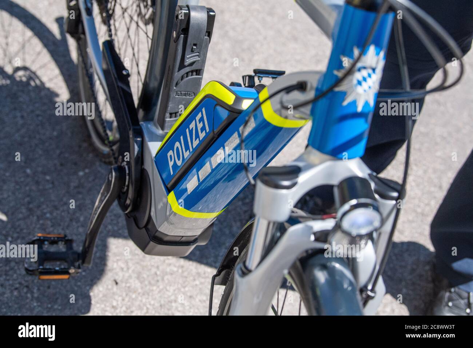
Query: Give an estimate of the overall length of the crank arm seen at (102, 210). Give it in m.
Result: 0.19 m
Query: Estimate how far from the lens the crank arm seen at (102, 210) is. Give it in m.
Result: 1.37 m
